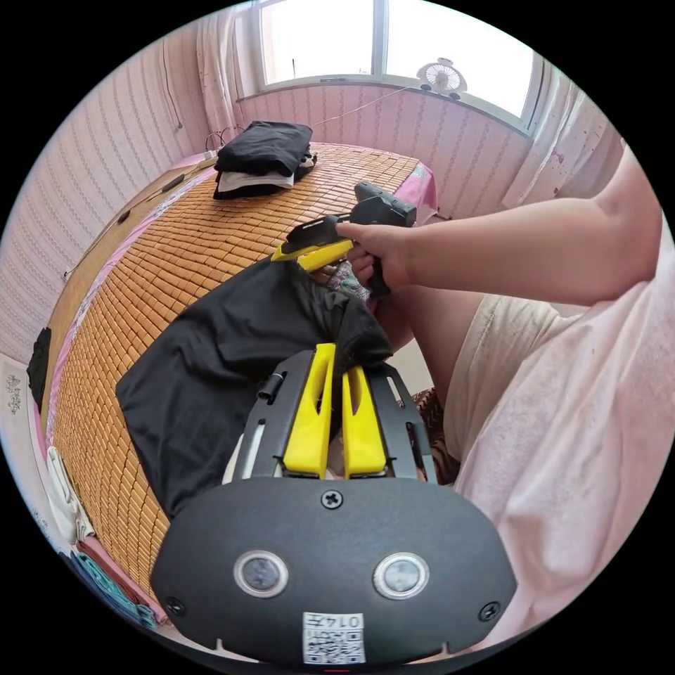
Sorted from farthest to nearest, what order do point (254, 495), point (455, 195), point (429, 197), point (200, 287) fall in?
point (455, 195)
point (429, 197)
point (200, 287)
point (254, 495)

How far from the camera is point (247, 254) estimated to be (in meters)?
0.422

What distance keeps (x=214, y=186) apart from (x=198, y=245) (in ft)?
1.574

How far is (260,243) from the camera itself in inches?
17.16

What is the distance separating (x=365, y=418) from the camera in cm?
7.6

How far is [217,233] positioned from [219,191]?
0.237 metres

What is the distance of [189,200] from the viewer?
591 millimetres

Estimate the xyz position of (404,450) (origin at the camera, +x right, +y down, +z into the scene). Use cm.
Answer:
(2.4, 3.8, 6.3)

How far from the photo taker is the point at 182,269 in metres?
0.418

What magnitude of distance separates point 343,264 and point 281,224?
229 mm

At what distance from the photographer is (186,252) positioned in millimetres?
443

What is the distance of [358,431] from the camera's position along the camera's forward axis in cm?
7.1

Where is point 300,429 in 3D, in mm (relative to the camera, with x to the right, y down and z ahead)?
(-15, 33, 71)

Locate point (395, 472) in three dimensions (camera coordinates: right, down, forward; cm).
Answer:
(1.9, 4.3, 5.6)

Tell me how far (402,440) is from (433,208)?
131.0 centimetres

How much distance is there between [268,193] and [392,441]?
76.2cm

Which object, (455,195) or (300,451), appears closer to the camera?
(300,451)

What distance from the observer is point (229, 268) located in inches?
15.97

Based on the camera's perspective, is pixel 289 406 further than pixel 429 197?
No

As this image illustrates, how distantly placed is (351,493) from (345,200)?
2.158 feet

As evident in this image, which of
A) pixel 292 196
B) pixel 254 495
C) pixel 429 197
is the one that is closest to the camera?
pixel 254 495

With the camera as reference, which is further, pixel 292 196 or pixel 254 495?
pixel 292 196

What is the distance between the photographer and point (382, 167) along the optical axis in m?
0.624
